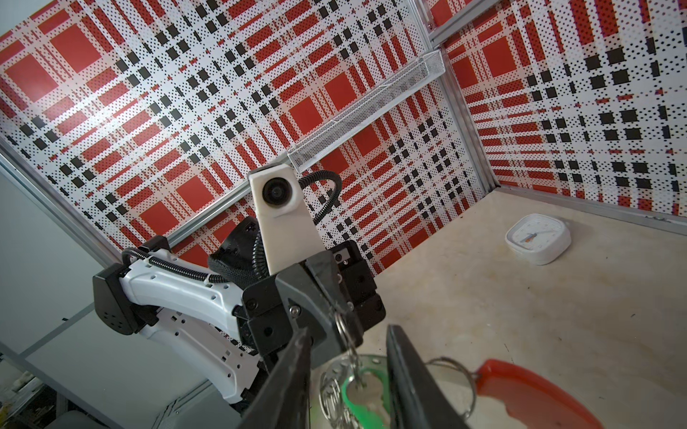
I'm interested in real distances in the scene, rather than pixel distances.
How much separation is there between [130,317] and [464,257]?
2.154 feet

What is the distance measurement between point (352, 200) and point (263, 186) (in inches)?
22.84

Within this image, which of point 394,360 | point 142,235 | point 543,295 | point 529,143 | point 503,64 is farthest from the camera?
point 142,235

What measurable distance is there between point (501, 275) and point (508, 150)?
36.7cm

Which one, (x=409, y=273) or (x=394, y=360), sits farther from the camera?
(x=409, y=273)

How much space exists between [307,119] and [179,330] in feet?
1.740

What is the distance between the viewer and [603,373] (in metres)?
0.309

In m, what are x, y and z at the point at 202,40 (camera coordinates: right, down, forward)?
(-0.352, -0.385, 0.583)

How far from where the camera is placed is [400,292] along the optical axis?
630 millimetres

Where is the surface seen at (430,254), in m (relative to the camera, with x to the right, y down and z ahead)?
(0.236, 0.118, 0.684)

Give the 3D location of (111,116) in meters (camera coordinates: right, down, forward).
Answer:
(-0.571, -0.212, 0.582)

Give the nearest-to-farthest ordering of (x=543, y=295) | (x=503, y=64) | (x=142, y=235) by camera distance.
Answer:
(x=543, y=295) < (x=503, y=64) < (x=142, y=235)

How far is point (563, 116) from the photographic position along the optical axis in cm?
50.4

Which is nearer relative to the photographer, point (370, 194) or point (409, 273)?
point (409, 273)

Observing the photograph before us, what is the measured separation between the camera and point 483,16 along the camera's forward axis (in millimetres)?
522

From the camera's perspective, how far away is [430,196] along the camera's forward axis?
2.618 feet

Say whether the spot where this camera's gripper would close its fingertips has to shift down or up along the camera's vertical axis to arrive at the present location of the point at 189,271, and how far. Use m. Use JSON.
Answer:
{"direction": "down", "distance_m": 0.032}

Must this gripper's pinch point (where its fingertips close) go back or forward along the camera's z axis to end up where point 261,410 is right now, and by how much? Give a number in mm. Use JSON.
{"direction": "back", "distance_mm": 36}

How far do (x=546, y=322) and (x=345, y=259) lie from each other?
392 millimetres

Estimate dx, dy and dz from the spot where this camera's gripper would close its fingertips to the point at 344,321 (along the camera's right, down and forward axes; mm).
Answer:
(-1, 0, 22)

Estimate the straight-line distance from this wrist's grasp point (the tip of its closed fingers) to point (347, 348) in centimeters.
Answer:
2.0

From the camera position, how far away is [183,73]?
1.940 ft

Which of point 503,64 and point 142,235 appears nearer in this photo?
point 503,64

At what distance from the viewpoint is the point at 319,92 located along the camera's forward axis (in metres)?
0.662

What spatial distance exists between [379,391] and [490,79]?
712 millimetres

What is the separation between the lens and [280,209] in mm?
182

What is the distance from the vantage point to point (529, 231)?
0.507 metres
